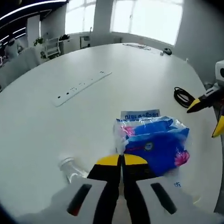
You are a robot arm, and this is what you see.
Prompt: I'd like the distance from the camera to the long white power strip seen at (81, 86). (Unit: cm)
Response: 34.3 centimeters

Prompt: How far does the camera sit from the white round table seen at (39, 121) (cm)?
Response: 22.5 centimeters

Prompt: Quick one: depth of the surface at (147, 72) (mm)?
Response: 480 millimeters

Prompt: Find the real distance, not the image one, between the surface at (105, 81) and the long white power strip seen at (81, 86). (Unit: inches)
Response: 3.8 inches

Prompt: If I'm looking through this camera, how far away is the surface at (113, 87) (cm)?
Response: 34.8 centimeters

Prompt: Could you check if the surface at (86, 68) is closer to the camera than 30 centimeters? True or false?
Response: false

